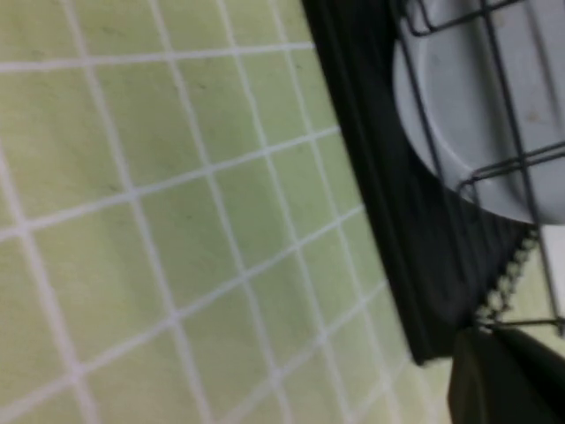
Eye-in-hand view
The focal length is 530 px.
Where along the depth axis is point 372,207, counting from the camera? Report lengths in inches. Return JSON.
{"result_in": 11.1}
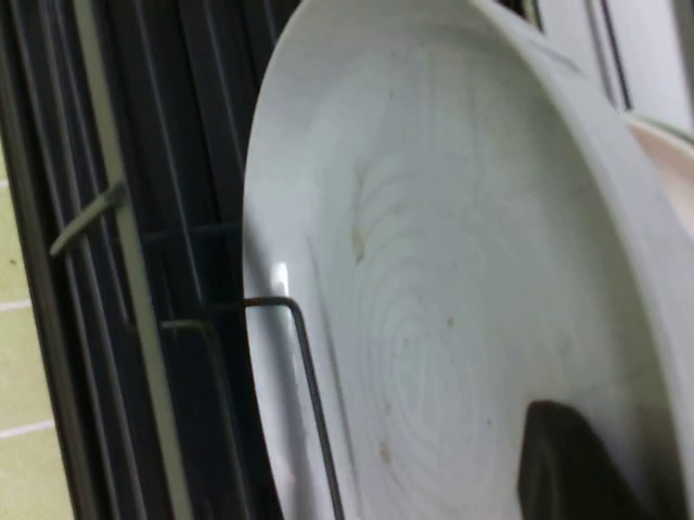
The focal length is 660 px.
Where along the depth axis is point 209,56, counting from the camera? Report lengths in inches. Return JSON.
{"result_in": 10.6}
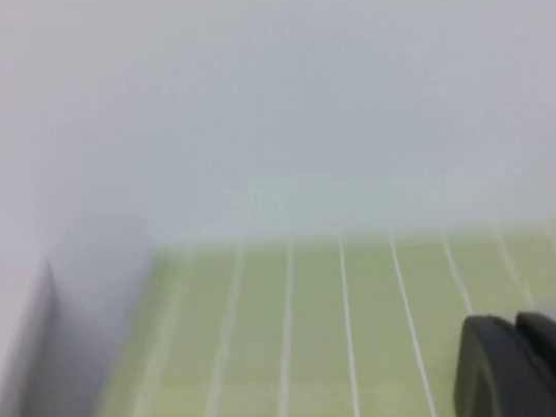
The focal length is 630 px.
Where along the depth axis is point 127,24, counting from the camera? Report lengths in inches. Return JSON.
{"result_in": 20.0}
